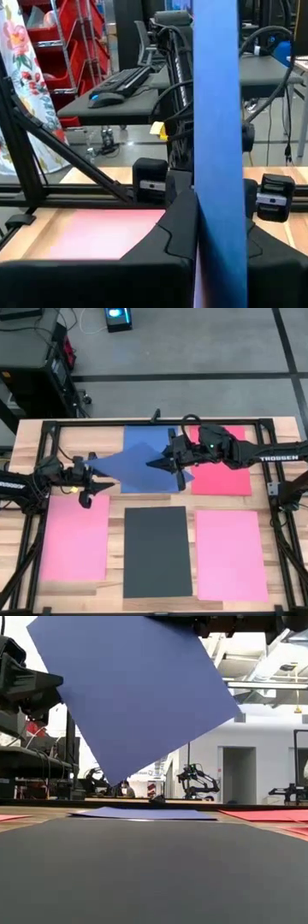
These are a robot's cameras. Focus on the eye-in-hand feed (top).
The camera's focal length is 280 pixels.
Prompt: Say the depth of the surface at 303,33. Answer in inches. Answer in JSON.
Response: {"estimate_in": 129.8}

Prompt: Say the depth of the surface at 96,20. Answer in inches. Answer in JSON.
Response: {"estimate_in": 105.2}

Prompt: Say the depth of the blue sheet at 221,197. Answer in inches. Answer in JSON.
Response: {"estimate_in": 2.9}

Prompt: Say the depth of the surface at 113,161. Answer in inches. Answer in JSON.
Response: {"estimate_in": 100.1}

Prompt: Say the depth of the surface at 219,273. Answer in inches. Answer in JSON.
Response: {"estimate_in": 2.7}

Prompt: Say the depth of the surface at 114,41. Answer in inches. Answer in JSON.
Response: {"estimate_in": 185.6}

